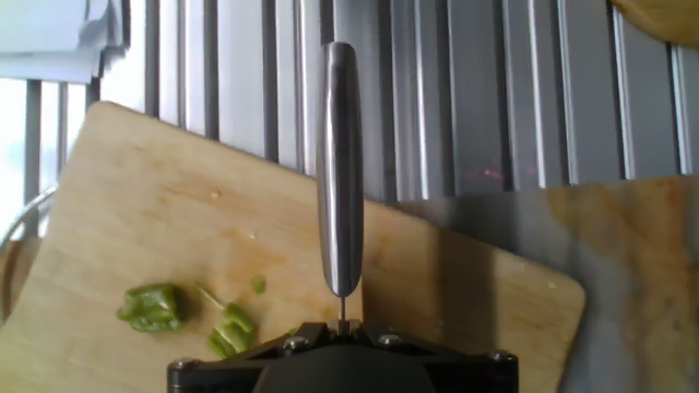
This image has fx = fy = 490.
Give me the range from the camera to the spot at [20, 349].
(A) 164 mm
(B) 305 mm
(B)

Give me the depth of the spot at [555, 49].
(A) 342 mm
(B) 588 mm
(A)

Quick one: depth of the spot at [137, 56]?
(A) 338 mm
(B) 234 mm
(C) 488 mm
(A)

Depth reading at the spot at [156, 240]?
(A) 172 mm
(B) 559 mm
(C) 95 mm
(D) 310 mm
(D)

